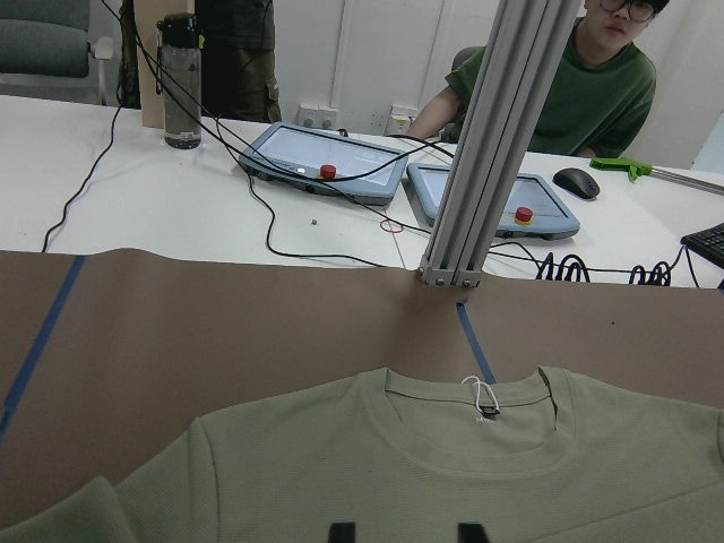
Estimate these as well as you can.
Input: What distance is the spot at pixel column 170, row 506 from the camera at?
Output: Approximately 0.348 metres
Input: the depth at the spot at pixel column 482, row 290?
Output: Approximately 0.616 metres
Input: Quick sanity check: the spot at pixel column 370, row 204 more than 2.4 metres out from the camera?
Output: No
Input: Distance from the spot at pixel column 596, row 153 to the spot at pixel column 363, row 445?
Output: Approximately 1.452 metres
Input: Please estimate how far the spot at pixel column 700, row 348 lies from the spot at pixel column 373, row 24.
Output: Approximately 1.963 metres
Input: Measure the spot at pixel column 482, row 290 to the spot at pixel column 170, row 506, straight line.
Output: Approximately 0.402 metres
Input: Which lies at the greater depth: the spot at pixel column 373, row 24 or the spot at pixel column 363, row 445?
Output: The spot at pixel column 373, row 24
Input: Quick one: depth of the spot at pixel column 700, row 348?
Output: Approximately 0.594 metres
